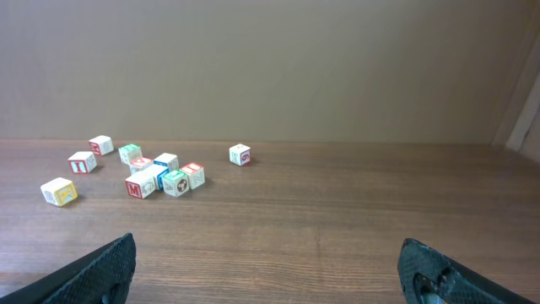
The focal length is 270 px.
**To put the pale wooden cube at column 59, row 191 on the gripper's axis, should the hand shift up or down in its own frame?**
down

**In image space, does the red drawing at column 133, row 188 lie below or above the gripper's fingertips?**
above

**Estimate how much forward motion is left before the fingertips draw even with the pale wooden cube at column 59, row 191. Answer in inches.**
about 10.7in

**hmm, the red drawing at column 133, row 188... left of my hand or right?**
left

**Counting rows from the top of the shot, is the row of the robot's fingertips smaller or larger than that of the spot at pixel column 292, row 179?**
larger

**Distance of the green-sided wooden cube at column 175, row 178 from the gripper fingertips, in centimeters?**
about 36.5cm

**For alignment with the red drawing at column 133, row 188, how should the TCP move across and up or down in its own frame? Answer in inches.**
left 8.3in, down 6.3in

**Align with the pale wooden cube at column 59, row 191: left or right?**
left

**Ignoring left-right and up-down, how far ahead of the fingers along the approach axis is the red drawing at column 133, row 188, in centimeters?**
about 29.1cm

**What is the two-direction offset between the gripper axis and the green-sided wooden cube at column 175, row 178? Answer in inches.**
left 5.8in, down 5.8in

